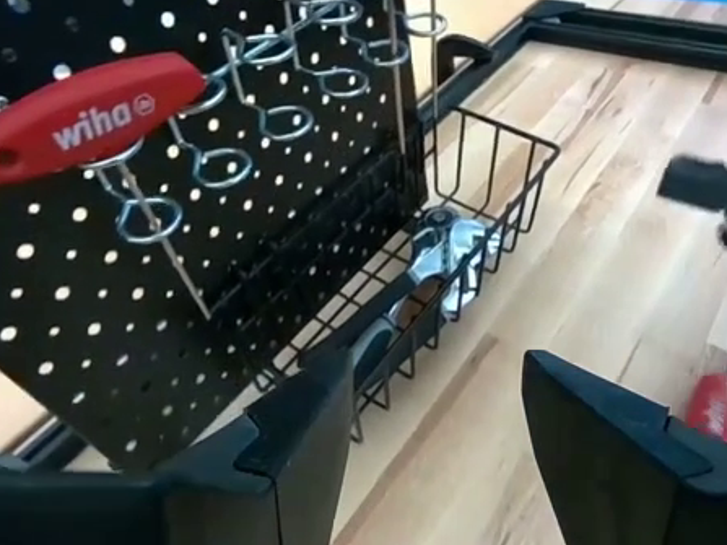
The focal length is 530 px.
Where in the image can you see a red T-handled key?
(85, 130)

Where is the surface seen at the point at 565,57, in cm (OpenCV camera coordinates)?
(25.3, -26.9, 64.9)

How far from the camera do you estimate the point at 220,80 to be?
262 millimetres

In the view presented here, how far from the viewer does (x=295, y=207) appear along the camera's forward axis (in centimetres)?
33.9

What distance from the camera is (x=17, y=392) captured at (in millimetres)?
415

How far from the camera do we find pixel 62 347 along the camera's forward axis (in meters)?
0.250

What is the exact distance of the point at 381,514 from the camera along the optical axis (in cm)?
31.0

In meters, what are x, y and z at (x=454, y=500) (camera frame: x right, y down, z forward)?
(0.055, 0.136, 0.308)

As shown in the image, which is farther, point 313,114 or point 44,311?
point 313,114

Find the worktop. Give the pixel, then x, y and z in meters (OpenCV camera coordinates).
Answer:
[599,148], at (0.235, -0.123, 0.513)

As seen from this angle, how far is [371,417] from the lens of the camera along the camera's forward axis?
1.167 feet

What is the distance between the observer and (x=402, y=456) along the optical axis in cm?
33.3

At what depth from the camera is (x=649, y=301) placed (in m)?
0.379

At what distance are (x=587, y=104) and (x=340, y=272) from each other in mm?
363

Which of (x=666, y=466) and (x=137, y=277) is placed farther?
(x=137, y=277)

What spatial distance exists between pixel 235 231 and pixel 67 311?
0.096m

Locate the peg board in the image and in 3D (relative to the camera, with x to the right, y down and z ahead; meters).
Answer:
(12, 295), at (-0.146, 0.010, 0.225)

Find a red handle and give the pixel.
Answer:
[711, 404]

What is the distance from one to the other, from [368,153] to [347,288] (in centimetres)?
10.6

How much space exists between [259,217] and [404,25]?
151 mm

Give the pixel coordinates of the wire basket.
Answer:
(475, 197)

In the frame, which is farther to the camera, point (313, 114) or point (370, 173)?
point (370, 173)
